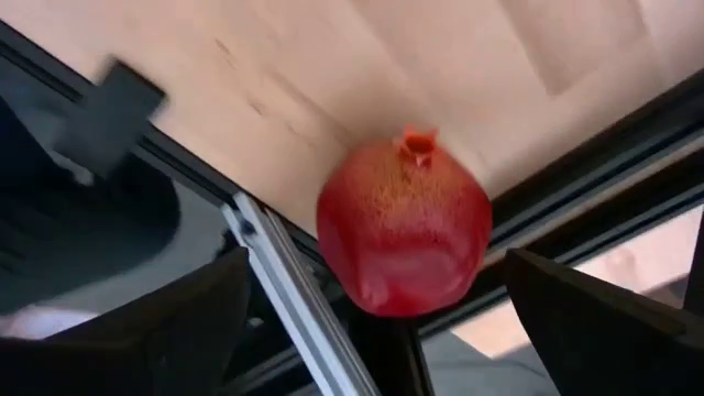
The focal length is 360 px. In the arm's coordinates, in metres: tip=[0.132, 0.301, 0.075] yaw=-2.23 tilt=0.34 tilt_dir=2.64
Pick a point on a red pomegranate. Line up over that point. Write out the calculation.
Red pomegranate: at (406, 224)
Where the gripper would land: (362, 129)
Error right in the image: about 0.015 m
Error up in the image: about -0.018 m
Image right, in the arm's axes = (cos(yaw), sin(yaw)) = (cos(-2.23), sin(-2.23)) = (-0.612, -0.790)
Image up, in the arm's axes = (-sin(yaw), cos(yaw)) = (0.790, -0.612)
Move = error right * image right + error up * image up = 0.015 * (-0.612, -0.790) + (-0.018) * (0.790, -0.612) = (-0.023, -0.001) m
Goal = tip + move = (0.132, 0.301) + (-0.023, -0.001) = (0.109, 0.300) m
Distance to move = sqrt((-0.023)^2 + (-0.001)^2) = 0.023 m
Lined up already (within 0.02 m)? 0.023 >= 0.02, so no
